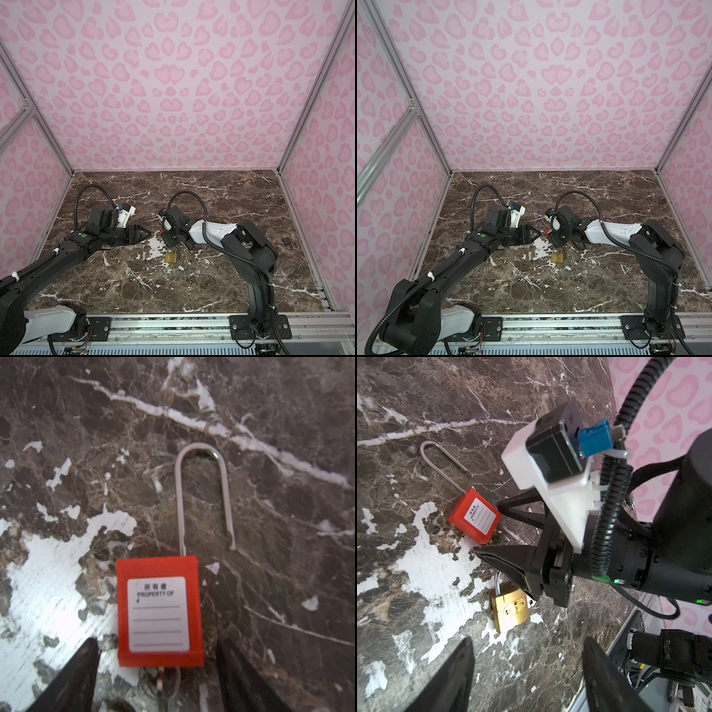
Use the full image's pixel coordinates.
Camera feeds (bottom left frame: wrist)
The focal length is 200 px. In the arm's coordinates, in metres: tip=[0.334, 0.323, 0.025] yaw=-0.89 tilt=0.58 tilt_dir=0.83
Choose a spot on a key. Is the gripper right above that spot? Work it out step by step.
Key: at (162, 682)
Where the gripper would land: (153, 649)
Error right in the picture: about 0.003 m
Error up in the picture: about -0.023 m
Picture right, in the arm's axes = (cos(yaw), sin(yaw)) = (cos(-0.89), sin(-0.89)) = (0.629, -0.777)
Picture up, in the arm's axes = (-sin(yaw), cos(yaw)) = (0.777, 0.629)
Move = error right * picture right + error up * picture up = 0.003 * (0.629, -0.777) + (-0.023) * (0.777, 0.629) = (-0.016, -0.017) m
New position = tip + move = (0.334, 0.323) + (-0.016, -0.017) = (0.318, 0.306) m
Distance to move = sqrt((-0.016)^2 + (-0.017)^2) = 0.023 m
Lined up (within 0.02 m)? 0.023 >= 0.02, so no
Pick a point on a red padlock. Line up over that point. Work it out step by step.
Red padlock: at (159, 612)
Where the gripper would land: (153, 649)
Error right in the picture: about 0.003 m
Error up in the picture: about 0.017 m
Picture right, in the arm's axes = (cos(yaw), sin(yaw)) = (cos(-0.89), sin(-0.89)) = (0.629, -0.777)
Picture up, in the arm's axes = (-sin(yaw), cos(yaw)) = (0.777, 0.629)
Move = error right * picture right + error up * picture up = 0.003 * (0.629, -0.777) + 0.017 * (0.777, 0.629) = (0.015, 0.008) m
New position = tip + move = (0.334, 0.323) + (0.015, 0.008) = (0.349, 0.331) m
Distance to move = sqrt(0.015^2 + 0.008^2) = 0.017 m
Lined up to begin with (within 0.02 m)? 0.017 < 0.02, so yes
